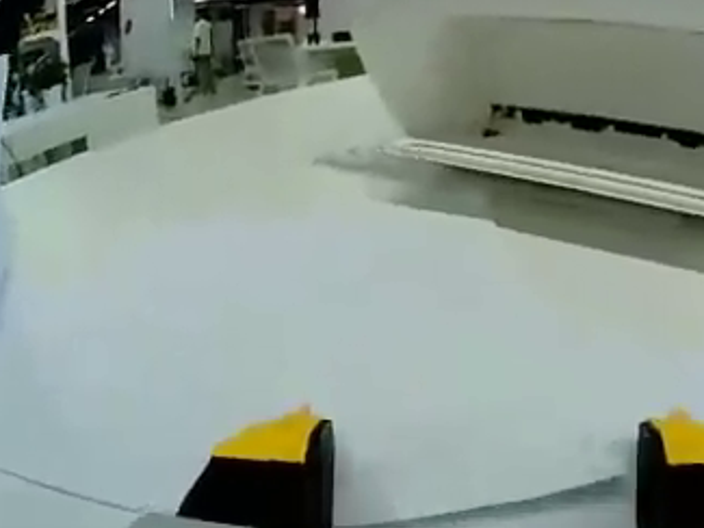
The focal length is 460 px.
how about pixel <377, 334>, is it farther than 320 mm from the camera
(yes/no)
No.
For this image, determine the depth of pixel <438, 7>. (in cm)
27.1 cm.
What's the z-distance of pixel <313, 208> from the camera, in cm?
It's about 29.8 cm away.
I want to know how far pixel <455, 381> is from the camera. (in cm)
I'd estimate 14.5 cm.
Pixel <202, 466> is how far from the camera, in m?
0.126 m, roughly.
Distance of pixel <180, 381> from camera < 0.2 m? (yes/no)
Yes.
